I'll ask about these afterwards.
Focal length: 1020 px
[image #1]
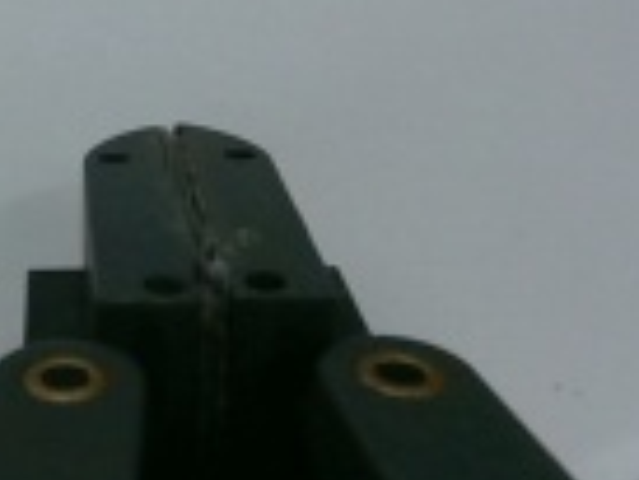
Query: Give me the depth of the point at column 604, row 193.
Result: Approximately 11.4 cm.
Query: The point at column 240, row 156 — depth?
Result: Approximately 9.6 cm.
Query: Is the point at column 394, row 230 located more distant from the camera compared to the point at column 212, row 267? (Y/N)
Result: Y.
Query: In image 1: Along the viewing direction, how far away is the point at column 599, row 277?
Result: Approximately 10.5 cm.
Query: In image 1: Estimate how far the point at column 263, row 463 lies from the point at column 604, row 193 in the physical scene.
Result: Approximately 5.2 cm.
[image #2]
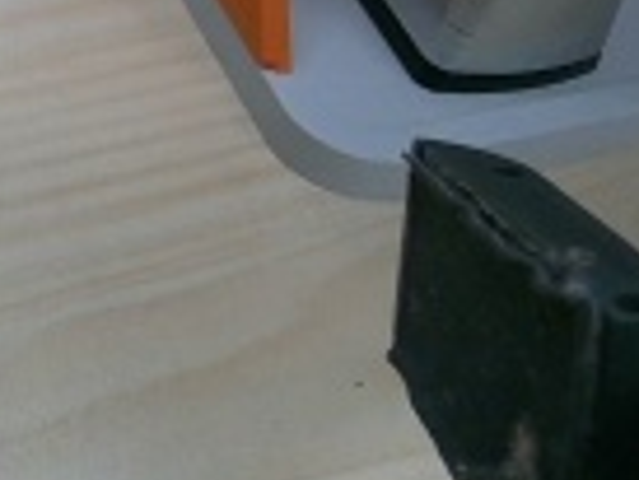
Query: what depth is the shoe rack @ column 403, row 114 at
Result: Approximately 23.1 cm.
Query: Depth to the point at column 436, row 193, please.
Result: Approximately 10.1 cm.
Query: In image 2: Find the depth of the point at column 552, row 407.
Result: Approximately 8.4 cm.
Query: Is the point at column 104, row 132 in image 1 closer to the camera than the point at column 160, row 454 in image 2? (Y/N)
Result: Y.
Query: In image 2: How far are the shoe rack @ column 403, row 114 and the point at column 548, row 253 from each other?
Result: Approximately 14.6 cm.
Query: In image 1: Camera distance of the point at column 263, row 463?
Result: Approximately 8.1 cm.
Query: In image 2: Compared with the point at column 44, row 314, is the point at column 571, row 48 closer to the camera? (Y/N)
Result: N.
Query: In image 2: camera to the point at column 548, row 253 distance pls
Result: Approximately 8.7 cm.
